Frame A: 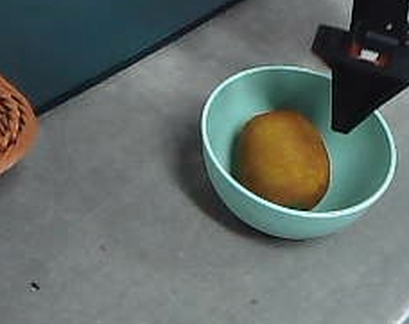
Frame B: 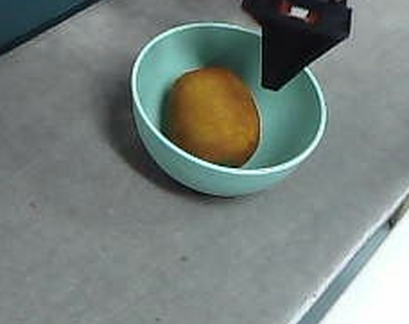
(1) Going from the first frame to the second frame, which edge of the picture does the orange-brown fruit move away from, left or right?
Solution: right
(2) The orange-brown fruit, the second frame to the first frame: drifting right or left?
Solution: right
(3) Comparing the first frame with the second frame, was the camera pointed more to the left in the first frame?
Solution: yes
